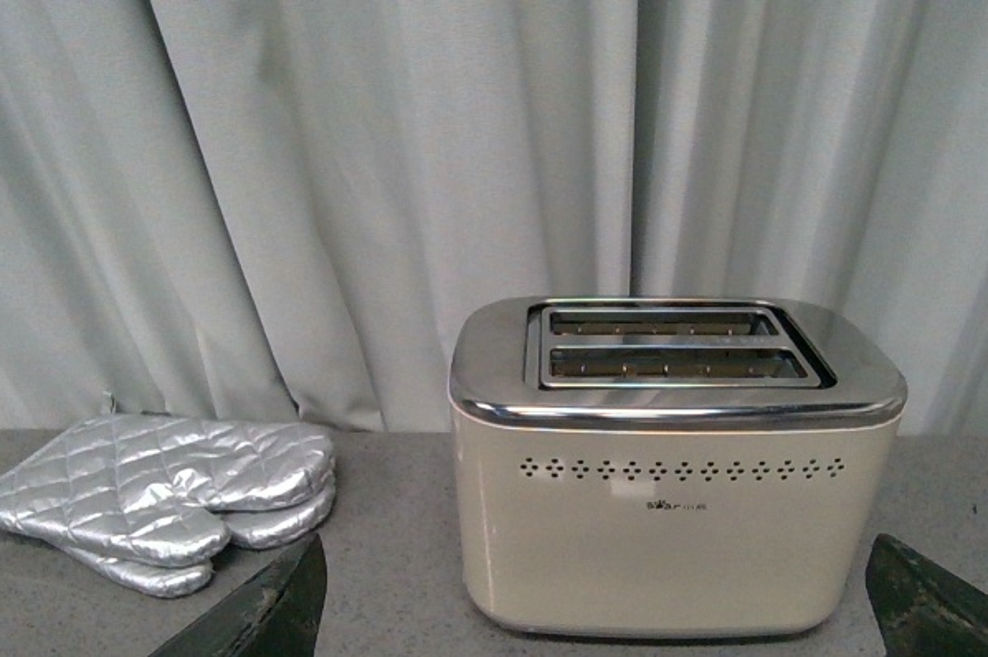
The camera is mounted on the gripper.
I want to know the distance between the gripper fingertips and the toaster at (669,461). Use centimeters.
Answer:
24.4 cm
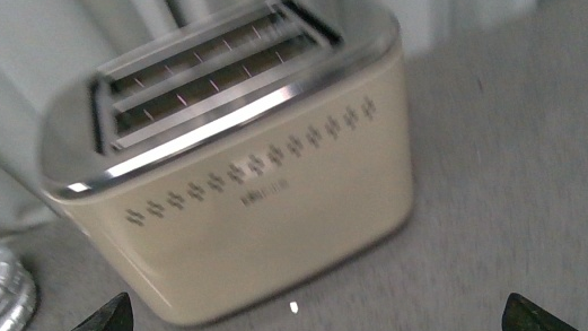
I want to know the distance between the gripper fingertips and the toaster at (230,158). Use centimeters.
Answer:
17.3 cm
